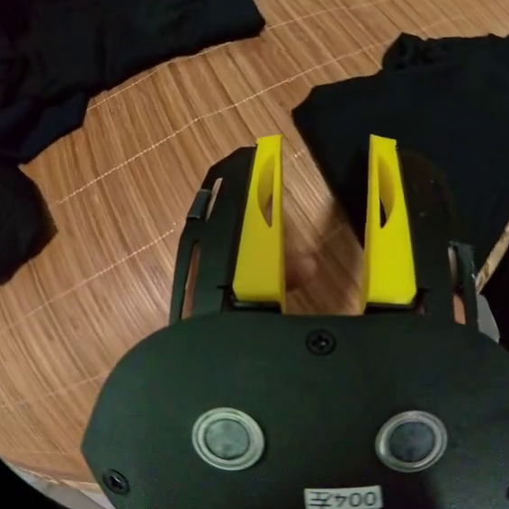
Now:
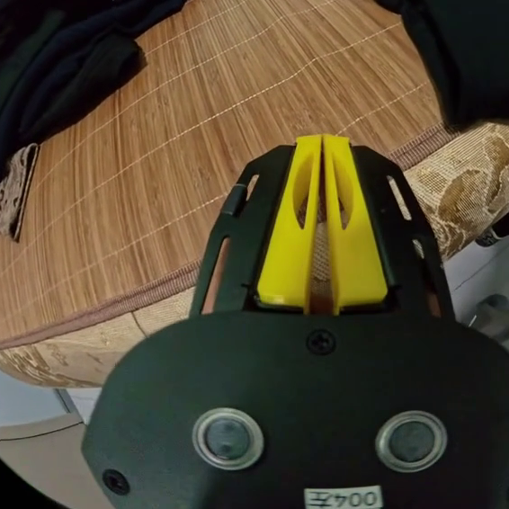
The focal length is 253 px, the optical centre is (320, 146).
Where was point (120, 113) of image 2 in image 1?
[49, 302]
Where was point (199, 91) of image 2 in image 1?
[149, 299]
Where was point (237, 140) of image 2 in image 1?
hidden
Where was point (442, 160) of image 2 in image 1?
hidden
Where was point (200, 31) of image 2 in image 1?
[120, 188]
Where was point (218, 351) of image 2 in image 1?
on the gripper
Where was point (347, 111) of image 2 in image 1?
hidden
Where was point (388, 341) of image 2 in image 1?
on the gripper
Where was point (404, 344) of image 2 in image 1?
on the gripper
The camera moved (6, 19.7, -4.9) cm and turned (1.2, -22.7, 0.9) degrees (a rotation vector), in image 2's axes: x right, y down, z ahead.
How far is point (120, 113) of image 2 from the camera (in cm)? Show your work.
Same point in image 1: (49, 302)
Lens distortion: too large to triangulate
Depth by eye ≈ 25.7 cm
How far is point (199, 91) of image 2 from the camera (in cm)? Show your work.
Same point in image 1: (149, 299)
Lens distortion: too large to triangulate
Depth by eye ≈ 25.3 cm
